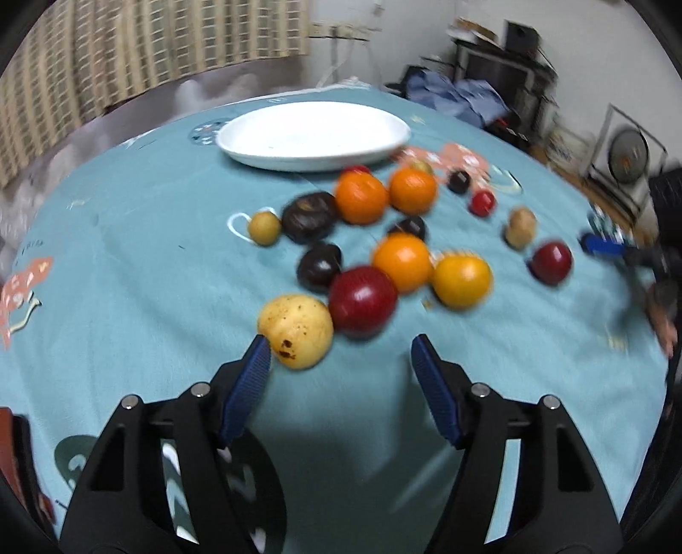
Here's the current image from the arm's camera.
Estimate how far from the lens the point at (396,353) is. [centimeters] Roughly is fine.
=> roughly 14cm
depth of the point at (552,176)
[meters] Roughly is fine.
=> roughly 0.33m
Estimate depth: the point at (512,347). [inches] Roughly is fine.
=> roughly 5in
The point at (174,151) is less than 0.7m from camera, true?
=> yep
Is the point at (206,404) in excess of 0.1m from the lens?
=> nope
